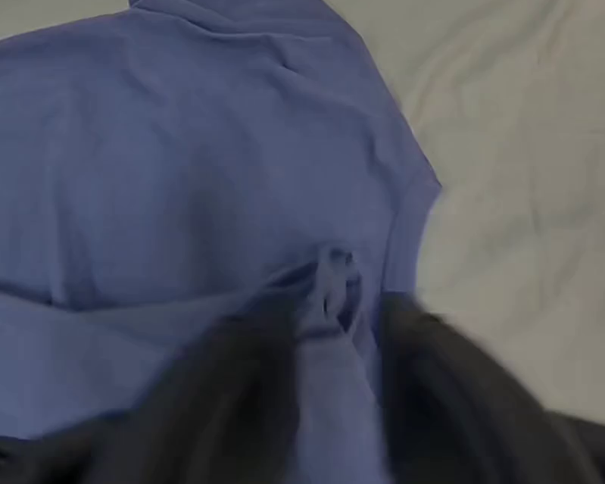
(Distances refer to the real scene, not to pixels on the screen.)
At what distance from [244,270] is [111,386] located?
0.093 metres

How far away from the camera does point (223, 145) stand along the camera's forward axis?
0.887 ft

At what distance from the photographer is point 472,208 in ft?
0.797

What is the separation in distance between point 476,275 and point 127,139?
0.239m

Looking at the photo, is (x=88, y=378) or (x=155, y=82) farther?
(x=155, y=82)

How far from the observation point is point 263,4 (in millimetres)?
328

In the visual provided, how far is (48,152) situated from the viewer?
28.2 centimetres

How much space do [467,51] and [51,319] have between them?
0.349m

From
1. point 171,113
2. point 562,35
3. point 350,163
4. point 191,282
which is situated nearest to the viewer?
point 191,282

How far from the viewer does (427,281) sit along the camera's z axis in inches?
8.90

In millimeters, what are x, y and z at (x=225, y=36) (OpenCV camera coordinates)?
(-62, -153, 299)

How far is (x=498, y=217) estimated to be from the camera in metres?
0.239

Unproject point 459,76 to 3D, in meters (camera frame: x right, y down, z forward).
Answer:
(0.119, -0.121, 0.292)

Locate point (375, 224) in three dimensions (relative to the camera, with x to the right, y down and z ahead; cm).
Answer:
(4.1, -0.9, 24.2)

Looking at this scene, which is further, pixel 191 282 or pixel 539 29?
pixel 539 29

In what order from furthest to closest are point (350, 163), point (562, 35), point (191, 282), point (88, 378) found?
point (562, 35) > point (350, 163) > point (191, 282) > point (88, 378)

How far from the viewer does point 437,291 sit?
0.223 metres

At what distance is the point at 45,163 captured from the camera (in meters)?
0.278

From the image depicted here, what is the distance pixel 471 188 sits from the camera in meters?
0.249

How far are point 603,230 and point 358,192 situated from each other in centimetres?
15.7

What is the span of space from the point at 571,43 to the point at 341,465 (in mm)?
369

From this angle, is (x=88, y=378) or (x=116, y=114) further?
(x=116, y=114)

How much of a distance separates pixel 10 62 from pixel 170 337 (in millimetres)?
318
